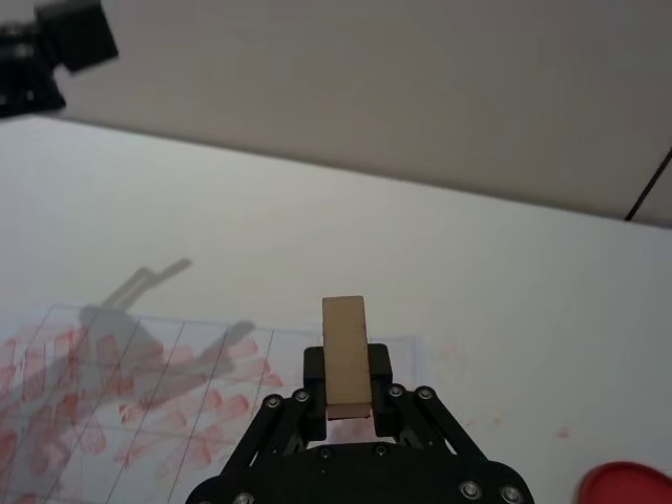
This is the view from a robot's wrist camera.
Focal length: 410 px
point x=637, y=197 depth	0.377 metres
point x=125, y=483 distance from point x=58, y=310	0.143 metres
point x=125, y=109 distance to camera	0.473 metres
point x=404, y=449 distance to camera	0.110 metres
